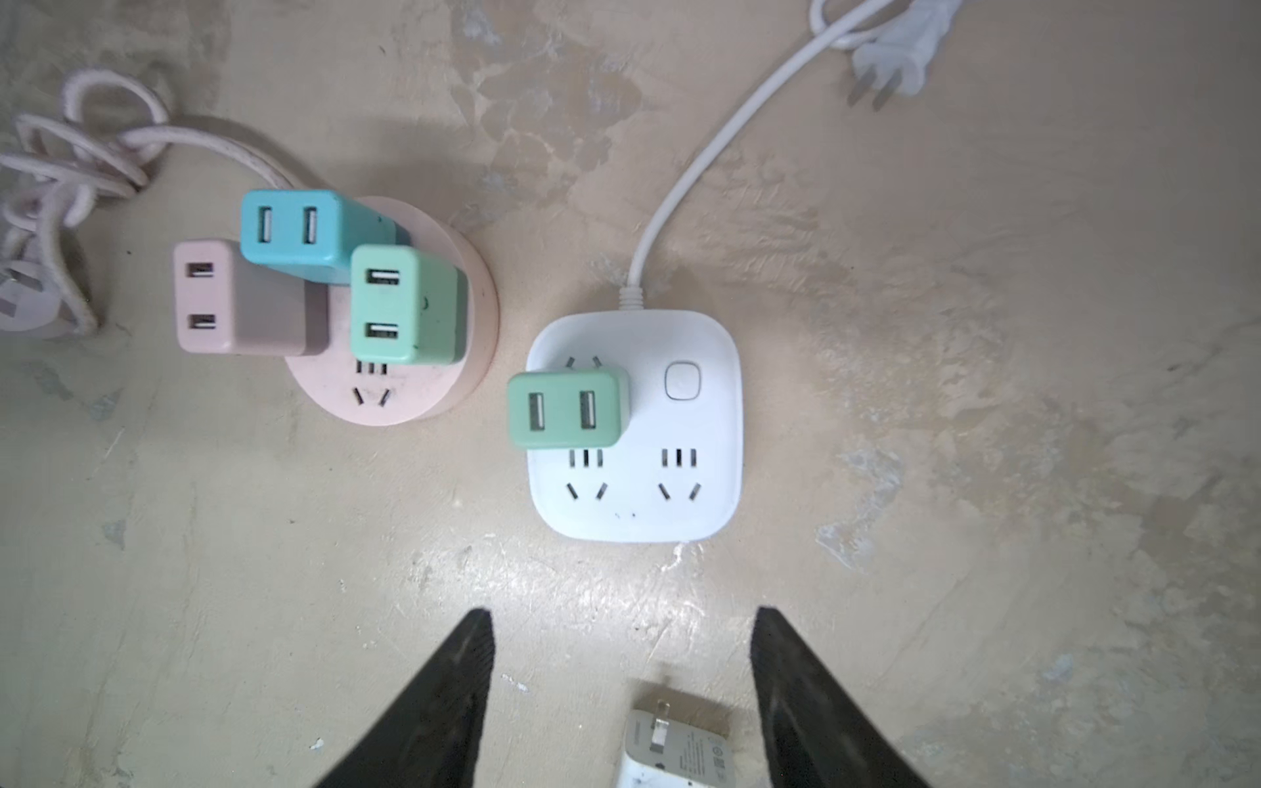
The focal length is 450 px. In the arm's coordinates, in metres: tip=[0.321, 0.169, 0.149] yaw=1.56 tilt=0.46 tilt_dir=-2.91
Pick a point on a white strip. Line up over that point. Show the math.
White strip: at (682, 491)
Going straight down, the gripper lands at: (646, 503)
Error right in the image ≈ 0.016 m
Error up in the image ≈ 0.006 m
Image right, in the arm's axes = (cos(yaw), sin(yaw)) = (cos(1.56), sin(1.56)) = (0.011, 1.000)
Image up, in the arm's axes = (-sin(yaw), cos(yaw)) = (-1.000, 0.011)
Move = error right × image right + error up × image up = 0.016 × (0.011, 1.000) + 0.006 × (-1.000, 0.011) = (-0.006, 0.016) m
New position = tip + move = (0.321, 0.169) + (-0.006, 0.016) = (0.315, 0.185) m
Length of the move = √((-0.006)² + 0.016²) = 0.017 m
Lined up to begin with (within 0.02 m)? 0.017 < 0.02, so yes
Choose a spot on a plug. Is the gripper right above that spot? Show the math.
Plug: at (567, 409)
Going straight down, the gripper lands at: (646, 503)
Error right in the image ≈ -0.024 m
Error up in the image ≈ 0.043 m
Image right, in the arm's axes = (cos(yaw), sin(yaw)) = (cos(1.56), sin(1.56)) = (0.011, 1.000)
Image up, in the arm's axes = (-sin(yaw), cos(yaw)) = (-1.000, 0.011)
Move = error right × image right + error up × image up = -0.024 × (0.011, 1.000) + 0.043 × (-1.000, 0.011) = (-0.043, -0.024) m
New position = tip + move = (0.321, 0.169) + (-0.043, -0.024) = (0.278, 0.145) m
Length of the move = √((-0.043)² + (-0.024)²) = 0.049 m
Lined up (within 0.02 m)? 0.049 ≥ 0.02, so no
